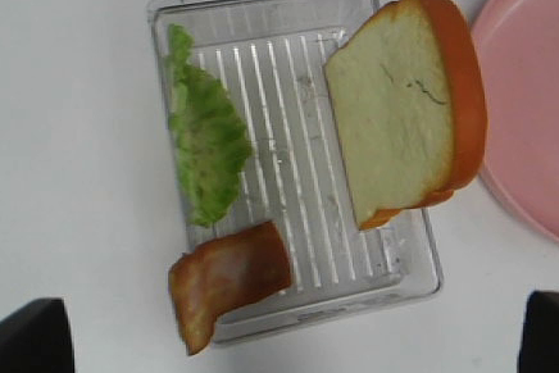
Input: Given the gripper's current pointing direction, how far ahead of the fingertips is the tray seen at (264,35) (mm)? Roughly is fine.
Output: 315 mm.
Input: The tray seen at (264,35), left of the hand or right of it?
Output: Left.
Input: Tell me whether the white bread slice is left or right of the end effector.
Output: Right.
